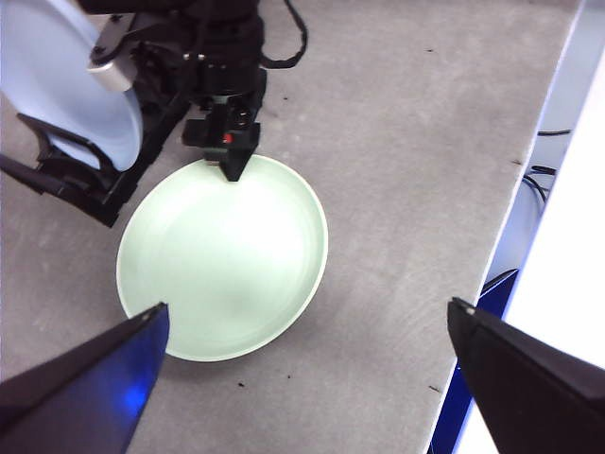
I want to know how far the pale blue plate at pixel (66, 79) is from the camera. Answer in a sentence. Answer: In this image, the depth of the pale blue plate at pixel (66, 79) is roughly 42.7 centimetres.
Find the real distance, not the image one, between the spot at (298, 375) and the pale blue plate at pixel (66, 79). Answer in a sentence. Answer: Measured point to point, the spot at (298, 375) and the pale blue plate at pixel (66, 79) are 36.2 centimetres apart.
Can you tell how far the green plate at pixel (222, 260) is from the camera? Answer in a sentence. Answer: From the viewpoint of this photo, the green plate at pixel (222, 260) is 41.4 centimetres away.
